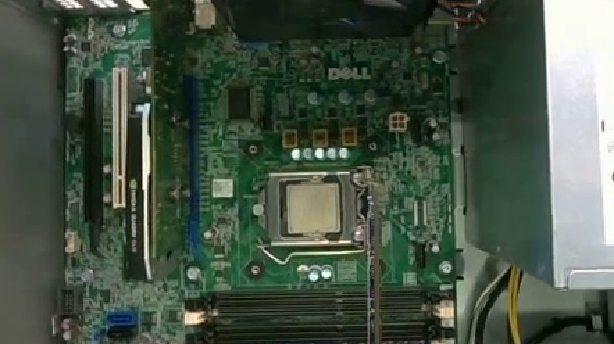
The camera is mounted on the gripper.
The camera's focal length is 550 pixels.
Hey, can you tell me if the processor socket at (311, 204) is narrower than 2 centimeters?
no
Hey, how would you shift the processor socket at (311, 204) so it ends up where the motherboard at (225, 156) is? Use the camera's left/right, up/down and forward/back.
left: 5.4 centimeters, up: 3.0 centimeters and forward: 0.6 centimeters
